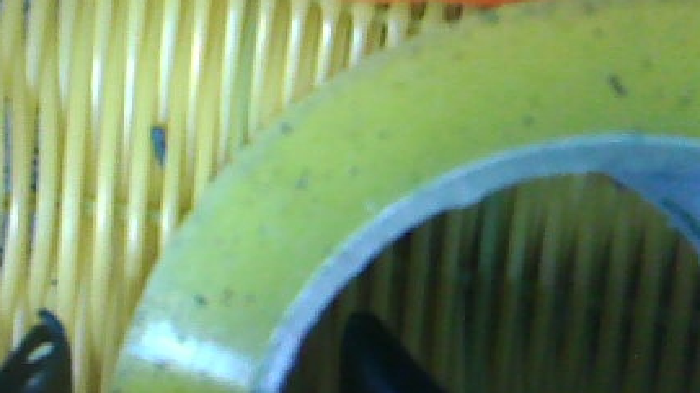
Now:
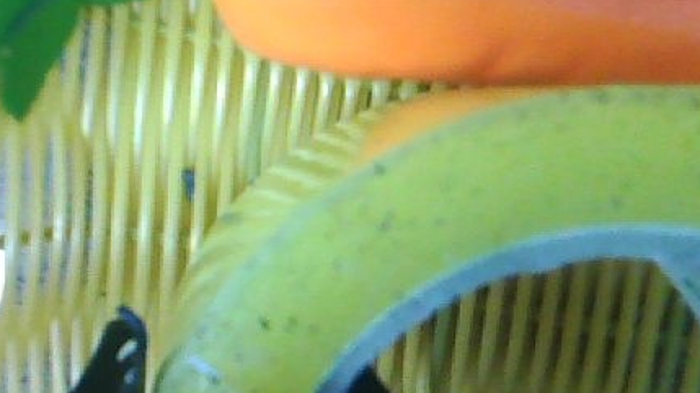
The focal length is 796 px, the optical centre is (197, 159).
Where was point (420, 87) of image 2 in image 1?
[447, 16]
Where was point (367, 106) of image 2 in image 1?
[381, 46]
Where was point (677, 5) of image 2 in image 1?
out of view
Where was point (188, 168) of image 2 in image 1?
[158, 126]
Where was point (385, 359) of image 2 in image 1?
hidden
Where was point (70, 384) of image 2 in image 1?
on the gripper
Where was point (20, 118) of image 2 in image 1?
out of view
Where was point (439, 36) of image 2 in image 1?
out of view
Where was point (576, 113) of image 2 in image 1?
moved
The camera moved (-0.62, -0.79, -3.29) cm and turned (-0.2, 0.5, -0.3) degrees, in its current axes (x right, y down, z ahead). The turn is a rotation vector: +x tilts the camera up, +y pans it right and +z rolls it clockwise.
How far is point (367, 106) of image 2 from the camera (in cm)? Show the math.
In image 1: (381, 46)
Lens distortion: small
With the camera's turn undone = (381, 46) rotated by (0.2, -0.5, 0.3) degrees = (374, 44)
Shift in y = 44 − 106 = -62 px
Pixels from centre = 44 − 159 = -115 px
Depth = (focal length × move down − pixels from centre × move ahead) ÷ shift = (796 × (-0.79) − (-115) × (-3.29)) ÷ (-62) = (-628.84 − 378.35) ÷ (-62) = -1007.19 ÷ (-62) = 16.2 cm
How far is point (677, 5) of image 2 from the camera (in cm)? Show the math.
In image 1: out of view, so can't triangulate
Depth ≈ 13.5 cm
